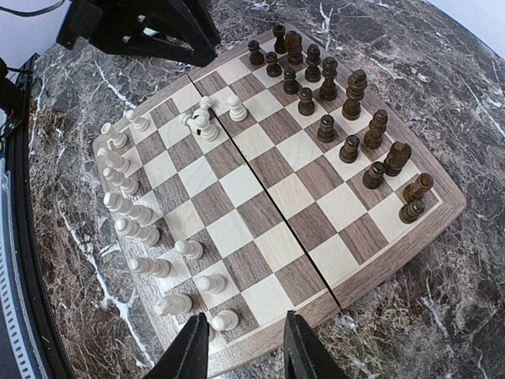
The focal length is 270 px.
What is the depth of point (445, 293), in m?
0.180
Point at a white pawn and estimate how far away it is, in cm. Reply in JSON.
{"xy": [237, 110], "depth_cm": 24.4}
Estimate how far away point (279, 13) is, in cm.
33.8
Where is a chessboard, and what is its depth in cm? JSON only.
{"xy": [288, 224], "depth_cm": 21.0}
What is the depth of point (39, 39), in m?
0.519
